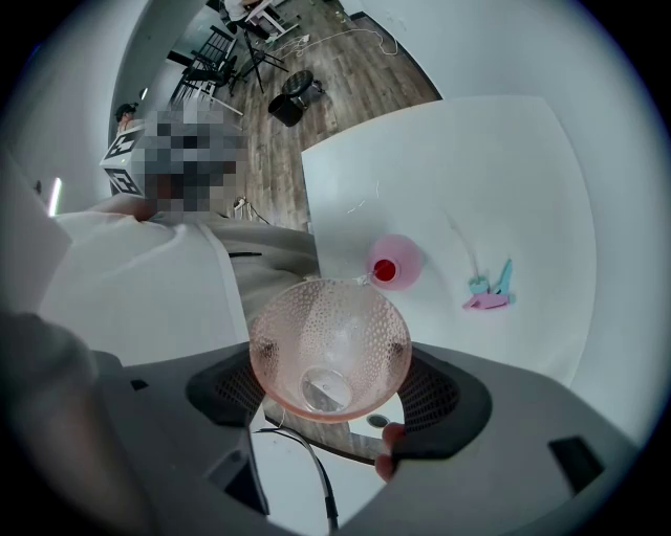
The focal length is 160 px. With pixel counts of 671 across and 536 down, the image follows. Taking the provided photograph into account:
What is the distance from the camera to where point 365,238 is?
30.6cm

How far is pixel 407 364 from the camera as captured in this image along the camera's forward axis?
60mm

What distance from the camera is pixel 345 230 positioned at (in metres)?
0.322

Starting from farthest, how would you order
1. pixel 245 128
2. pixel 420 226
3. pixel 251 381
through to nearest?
pixel 245 128, pixel 420 226, pixel 251 381

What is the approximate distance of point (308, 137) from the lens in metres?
1.211

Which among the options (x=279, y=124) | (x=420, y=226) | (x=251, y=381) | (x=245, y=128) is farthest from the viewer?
(x=245, y=128)

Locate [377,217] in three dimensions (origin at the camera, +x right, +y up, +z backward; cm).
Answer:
(8.5, 9.4, -28.9)

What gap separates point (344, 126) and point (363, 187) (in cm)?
125.5

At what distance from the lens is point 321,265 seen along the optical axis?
13.94 inches

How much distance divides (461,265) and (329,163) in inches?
13.14

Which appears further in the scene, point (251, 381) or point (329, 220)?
point (329, 220)

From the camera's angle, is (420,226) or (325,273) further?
(325,273)

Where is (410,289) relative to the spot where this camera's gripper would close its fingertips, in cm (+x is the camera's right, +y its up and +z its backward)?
(15.1, 1.0, -17.1)

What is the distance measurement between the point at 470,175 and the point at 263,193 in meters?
1.742

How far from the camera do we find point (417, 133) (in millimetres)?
232

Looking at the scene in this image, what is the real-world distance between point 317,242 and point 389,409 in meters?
0.461

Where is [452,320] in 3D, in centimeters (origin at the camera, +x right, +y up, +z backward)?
(21.9, -10.0, -24.3)

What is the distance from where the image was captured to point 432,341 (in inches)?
10.29

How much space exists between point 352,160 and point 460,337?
0.411 m

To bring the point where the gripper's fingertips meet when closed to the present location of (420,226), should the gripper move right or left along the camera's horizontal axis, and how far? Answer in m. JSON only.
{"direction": "right", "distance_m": 0.162}

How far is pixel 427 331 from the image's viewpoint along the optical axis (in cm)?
26.6

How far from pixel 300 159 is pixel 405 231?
4.657 feet

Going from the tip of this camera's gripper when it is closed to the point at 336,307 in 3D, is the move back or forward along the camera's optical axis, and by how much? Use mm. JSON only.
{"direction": "back", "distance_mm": 25}

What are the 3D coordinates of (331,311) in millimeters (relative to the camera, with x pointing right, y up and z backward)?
(-1, -24, -81)

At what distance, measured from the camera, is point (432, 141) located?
0.223m

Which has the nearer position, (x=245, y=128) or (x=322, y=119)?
(x=322, y=119)

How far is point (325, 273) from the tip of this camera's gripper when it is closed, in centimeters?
25.0
